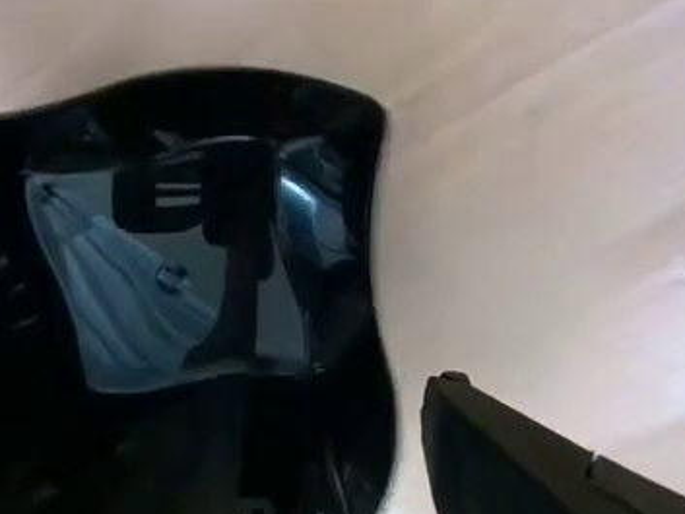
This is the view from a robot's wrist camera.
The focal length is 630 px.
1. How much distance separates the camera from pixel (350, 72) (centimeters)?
12.5 cm
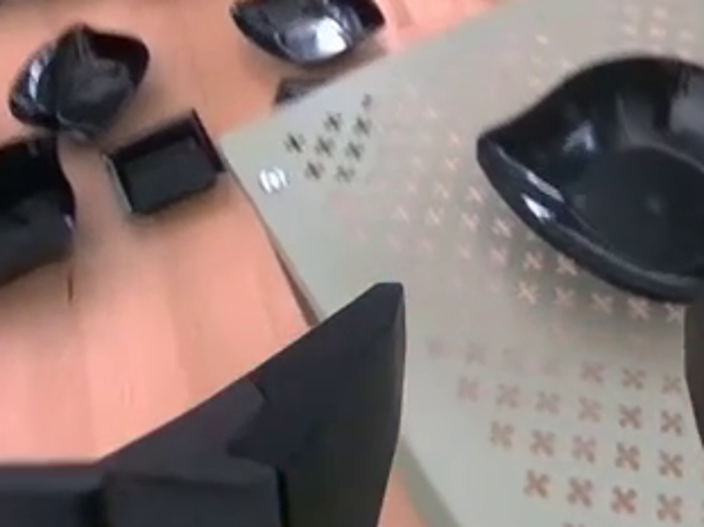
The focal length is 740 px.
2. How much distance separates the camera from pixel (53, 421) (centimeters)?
40.4 cm
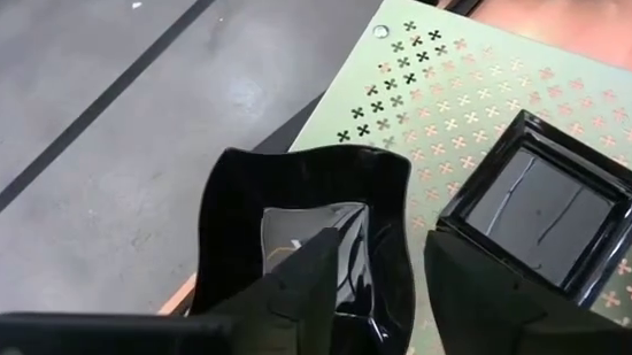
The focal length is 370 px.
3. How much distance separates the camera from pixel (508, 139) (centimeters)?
16.2 cm
